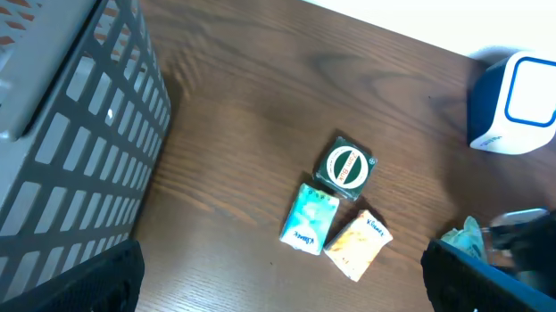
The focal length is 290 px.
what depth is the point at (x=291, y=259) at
371 mm
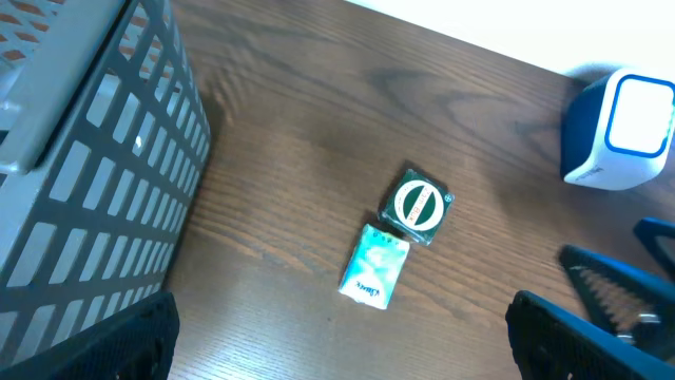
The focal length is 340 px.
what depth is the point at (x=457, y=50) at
461 mm
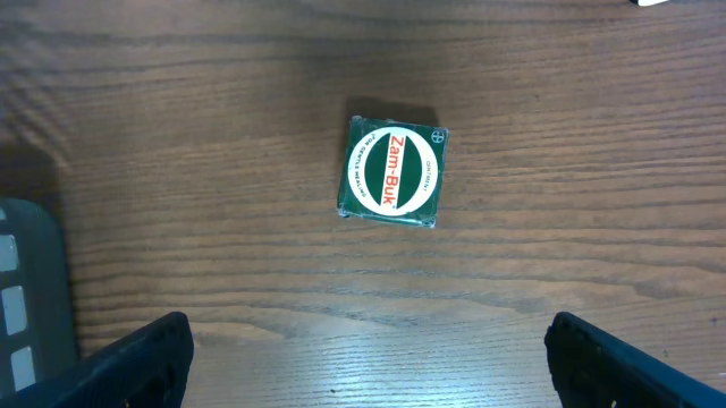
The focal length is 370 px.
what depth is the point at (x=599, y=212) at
248 mm
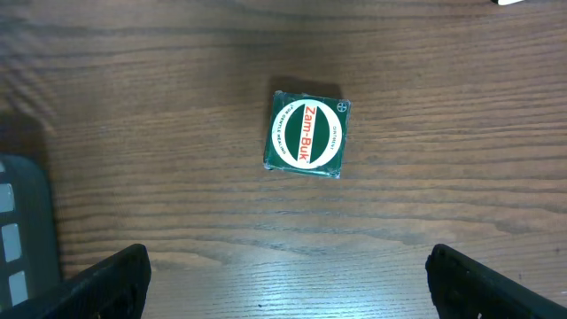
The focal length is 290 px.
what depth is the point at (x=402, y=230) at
250 mm
